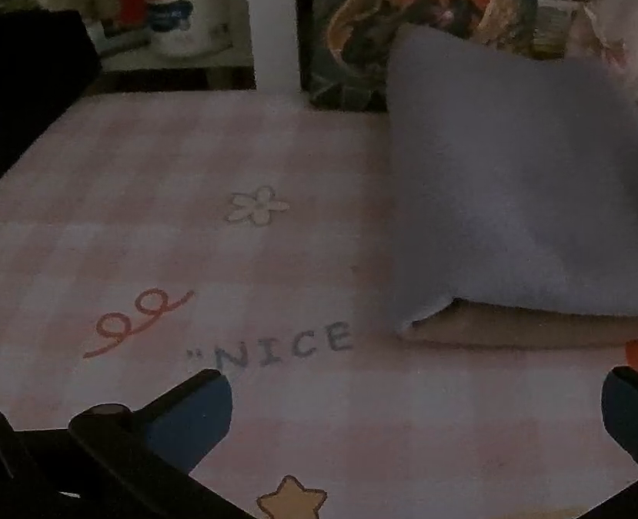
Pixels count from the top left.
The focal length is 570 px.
**Question:** Looking at this photo, is the spot at pixel (x=259, y=61) or the spot at pixel (x=500, y=463) farther from where the picture was taken? Answer in a sentence.
**Answer:** Of the spot at pixel (x=259, y=61) and the spot at pixel (x=500, y=463), the one sitting further away is the spot at pixel (x=259, y=61).

**Question:** What's the distance from my viewpoint to the spot at pixel (x=423, y=410)? Answer in a sentence.
**Answer:** The z-distance from the camera to the spot at pixel (x=423, y=410) is 23.0 cm.

**Question:** Please tell me the depth of the spot at pixel (x=339, y=85) as seen from the camera. Answer in a sentence.
**Answer:** The z-distance from the camera to the spot at pixel (x=339, y=85) is 41.6 cm.

**Question:** What distance is the spot at pixel (x=476, y=101) from the camera at? Answer in a sentence.
**Answer:** The estimated depth of the spot at pixel (x=476, y=101) from the camera is 30.8 cm.

**Question:** Which is the closer of the two, the spot at pixel (x=232, y=168) or the spot at pixel (x=459, y=194)? Answer in a sentence.
**Answer:** The nearer to the camera, of the spot at pixel (x=232, y=168) and the spot at pixel (x=459, y=194), is the spot at pixel (x=459, y=194).

**Question:** How far would I have to move to get from the spot at pixel (x=232, y=168) to the spot at pixel (x=259, y=61) in a straight line? Answer in a sentence.
**Answer:** The vector from the spot at pixel (x=232, y=168) to the spot at pixel (x=259, y=61) has a length of 12.2 cm.

